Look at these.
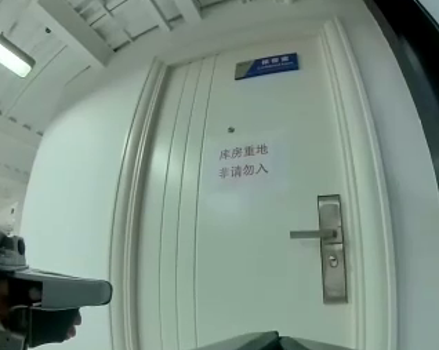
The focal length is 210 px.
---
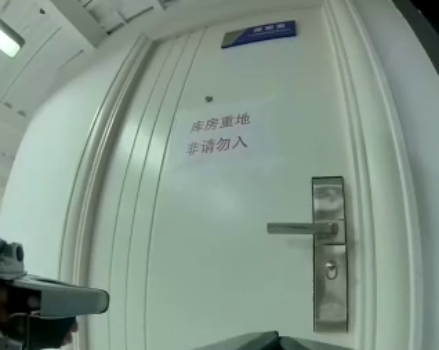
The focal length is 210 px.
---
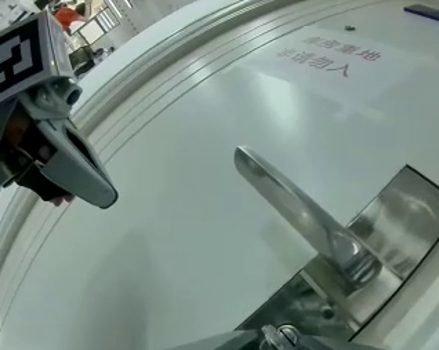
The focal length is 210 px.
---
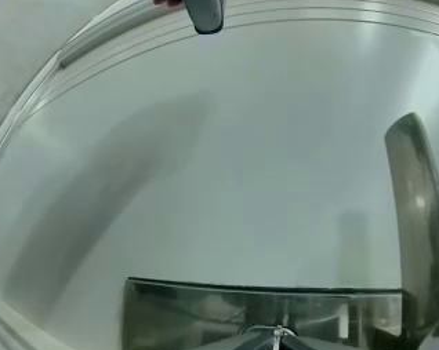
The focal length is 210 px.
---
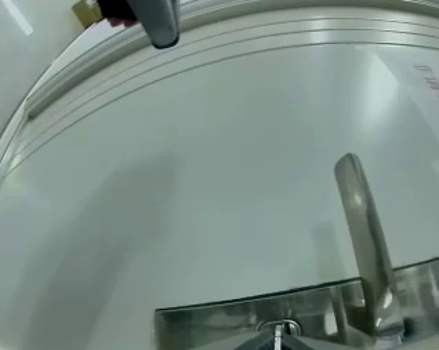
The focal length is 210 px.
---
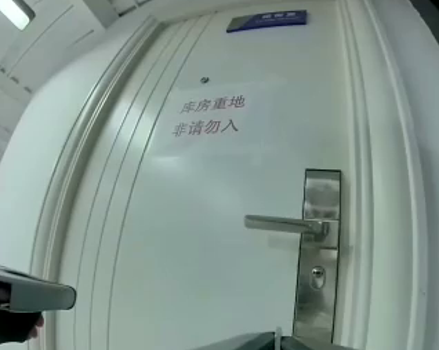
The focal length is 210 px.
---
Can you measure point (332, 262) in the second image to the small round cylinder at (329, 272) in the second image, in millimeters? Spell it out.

twenty-one millimetres

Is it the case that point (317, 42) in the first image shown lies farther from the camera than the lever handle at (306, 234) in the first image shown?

yep

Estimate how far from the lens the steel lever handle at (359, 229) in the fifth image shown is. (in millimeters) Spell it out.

one hundred eleven millimetres

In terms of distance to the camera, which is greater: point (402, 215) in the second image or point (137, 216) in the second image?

point (137, 216) in the second image

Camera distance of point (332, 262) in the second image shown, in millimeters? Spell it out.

three hundred thirty-seven millimetres

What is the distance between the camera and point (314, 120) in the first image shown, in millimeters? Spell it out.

seven hundred thirty-three millimetres

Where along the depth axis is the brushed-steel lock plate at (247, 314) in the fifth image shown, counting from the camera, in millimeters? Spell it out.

one hundred fifty-five millimetres

